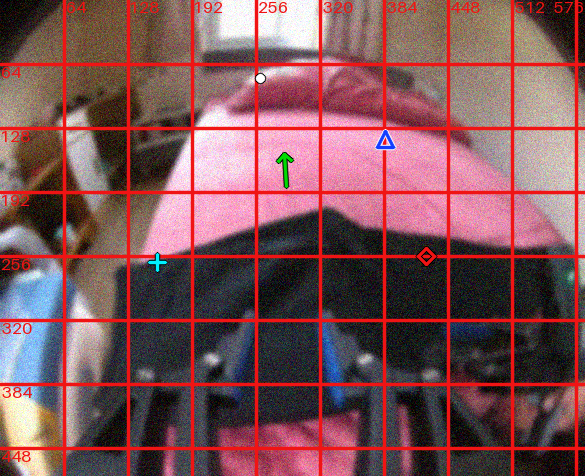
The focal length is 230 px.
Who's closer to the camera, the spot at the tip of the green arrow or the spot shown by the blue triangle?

The spot at the tip of the green arrow is nearer the lens.

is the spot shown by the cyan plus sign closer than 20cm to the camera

no

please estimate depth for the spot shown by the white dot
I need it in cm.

Somewhere near 84.5cm.

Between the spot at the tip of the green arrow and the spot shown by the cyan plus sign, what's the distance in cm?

Straight line: 38.6cm.

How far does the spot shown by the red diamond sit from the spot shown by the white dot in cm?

I get 108.0cm.

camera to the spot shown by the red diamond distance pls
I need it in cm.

29.2cm.

